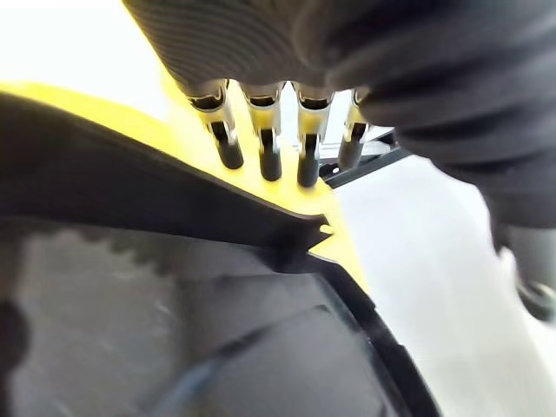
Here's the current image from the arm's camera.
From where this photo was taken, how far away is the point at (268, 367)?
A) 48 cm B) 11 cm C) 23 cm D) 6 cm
B)
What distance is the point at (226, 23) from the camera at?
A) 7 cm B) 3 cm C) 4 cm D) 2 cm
A)
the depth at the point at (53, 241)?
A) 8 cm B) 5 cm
A)
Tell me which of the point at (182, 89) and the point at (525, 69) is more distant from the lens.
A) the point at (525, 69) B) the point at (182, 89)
B)
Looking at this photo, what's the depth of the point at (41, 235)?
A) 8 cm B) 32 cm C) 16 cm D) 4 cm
A)
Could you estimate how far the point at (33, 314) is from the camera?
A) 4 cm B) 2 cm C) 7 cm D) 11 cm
C)
